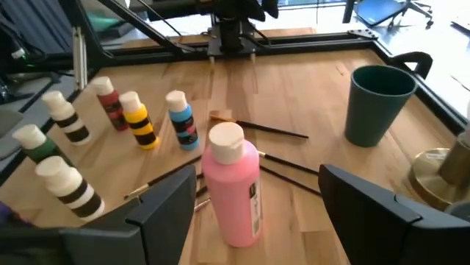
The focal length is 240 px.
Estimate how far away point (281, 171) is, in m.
0.35
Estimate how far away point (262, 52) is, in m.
0.62
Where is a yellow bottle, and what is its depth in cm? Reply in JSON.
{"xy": [136, 114], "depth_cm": 35.8}
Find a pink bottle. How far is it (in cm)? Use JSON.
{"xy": [230, 158], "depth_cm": 18.5}
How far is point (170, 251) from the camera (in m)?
0.07
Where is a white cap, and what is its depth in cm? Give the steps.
Pixel: (225, 132)
Edge pixels: (226, 122), (226, 164)
Size in the image = 164 − 122 = 42 px
Actual size ≈ 3.3 cm
Depth = focal length × actual size ÷ size in the image = 240 × 3.3 ÷ 42 = 18.9 cm
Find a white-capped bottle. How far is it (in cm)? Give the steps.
Pixel: (62, 112)
Edge pixels: (49, 92), (82, 143)
Size in the image = √((82 − 49)² + (143 − 92)²) = 61 px
Actual size ≈ 9.9 cm
Depth = focal length × actual size ÷ size in the image = 240 × 9.9 ÷ 61 = 39.0 cm
